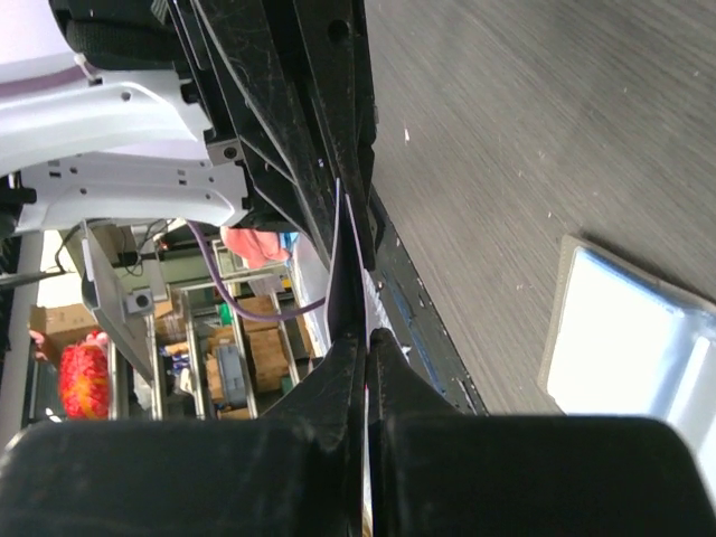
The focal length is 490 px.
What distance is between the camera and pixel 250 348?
14.033 ft

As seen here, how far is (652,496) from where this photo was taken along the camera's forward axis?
3.0 cm

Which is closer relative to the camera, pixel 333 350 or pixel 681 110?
pixel 333 350

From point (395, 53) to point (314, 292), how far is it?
588mm

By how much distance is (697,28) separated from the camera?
0.172m

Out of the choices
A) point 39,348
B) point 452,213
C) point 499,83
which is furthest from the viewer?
point 39,348

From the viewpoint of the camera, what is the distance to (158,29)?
0.243 m

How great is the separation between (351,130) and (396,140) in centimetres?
30.4

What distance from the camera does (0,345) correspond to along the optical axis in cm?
442.1

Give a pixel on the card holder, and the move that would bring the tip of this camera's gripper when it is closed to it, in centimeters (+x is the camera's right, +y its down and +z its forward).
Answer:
(684, 382), offset (12.9, 2.6, 4.0)

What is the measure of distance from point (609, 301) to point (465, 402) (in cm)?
21.2

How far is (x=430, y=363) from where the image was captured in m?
0.465

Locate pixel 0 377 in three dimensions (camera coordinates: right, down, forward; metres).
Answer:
(-3.128, 0.958, 4.325)

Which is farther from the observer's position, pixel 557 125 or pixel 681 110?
pixel 557 125

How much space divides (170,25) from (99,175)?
0.748ft

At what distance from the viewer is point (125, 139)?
334mm

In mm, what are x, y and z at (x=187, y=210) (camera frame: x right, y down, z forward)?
(-167, -56, 482)

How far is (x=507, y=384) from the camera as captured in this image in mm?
338
